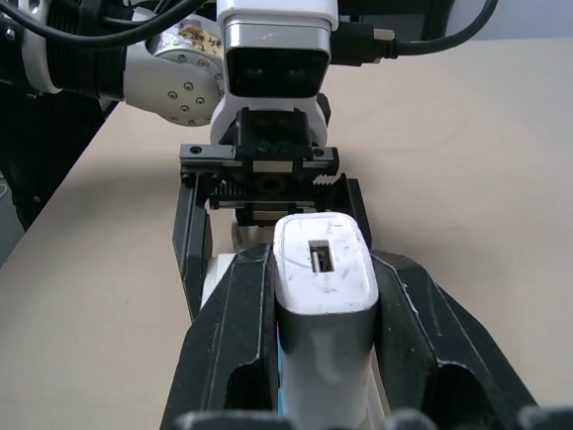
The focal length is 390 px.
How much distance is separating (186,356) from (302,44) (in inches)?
4.93

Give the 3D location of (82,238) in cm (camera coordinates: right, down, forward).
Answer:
(-12.6, 1.4, 24.4)

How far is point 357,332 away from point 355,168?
231mm

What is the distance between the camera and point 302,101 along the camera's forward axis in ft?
0.596

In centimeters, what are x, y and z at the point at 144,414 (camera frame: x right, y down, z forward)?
(-5.4, 7.7, 15.0)

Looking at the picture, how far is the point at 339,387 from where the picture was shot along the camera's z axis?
91 millimetres

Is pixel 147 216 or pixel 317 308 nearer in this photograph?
pixel 317 308

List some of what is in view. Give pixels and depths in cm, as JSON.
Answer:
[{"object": "small white cube charger", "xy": [323, 280], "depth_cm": 8.5}]

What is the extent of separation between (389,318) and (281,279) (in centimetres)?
2.4

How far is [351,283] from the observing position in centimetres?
8.3

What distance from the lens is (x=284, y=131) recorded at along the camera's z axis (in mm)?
180

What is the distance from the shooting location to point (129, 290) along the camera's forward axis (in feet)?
0.654

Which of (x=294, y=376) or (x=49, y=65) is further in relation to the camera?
(x=49, y=65)

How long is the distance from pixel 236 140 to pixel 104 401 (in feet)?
0.406

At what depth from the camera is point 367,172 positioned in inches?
11.68

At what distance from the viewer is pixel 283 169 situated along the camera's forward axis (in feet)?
0.606

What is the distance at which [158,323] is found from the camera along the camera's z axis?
18.0 centimetres

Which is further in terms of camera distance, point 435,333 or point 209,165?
point 209,165
